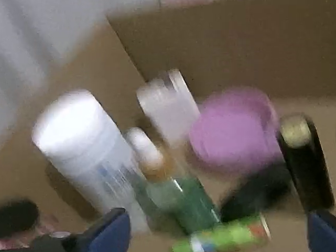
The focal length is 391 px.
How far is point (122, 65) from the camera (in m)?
0.358
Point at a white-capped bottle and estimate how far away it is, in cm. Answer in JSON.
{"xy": [91, 150], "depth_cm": 24.8}
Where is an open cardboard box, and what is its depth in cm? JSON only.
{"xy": [317, 50], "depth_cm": 29.4}
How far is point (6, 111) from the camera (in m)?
1.163
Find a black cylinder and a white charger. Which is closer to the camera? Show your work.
Black cylinder: pixel (307, 165), depth ≈ 21.8 cm
White charger: pixel (167, 107), depth ≈ 34.6 cm
Depths: 21.8 < 34.6
Answer: black cylinder
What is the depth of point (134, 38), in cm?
36.6
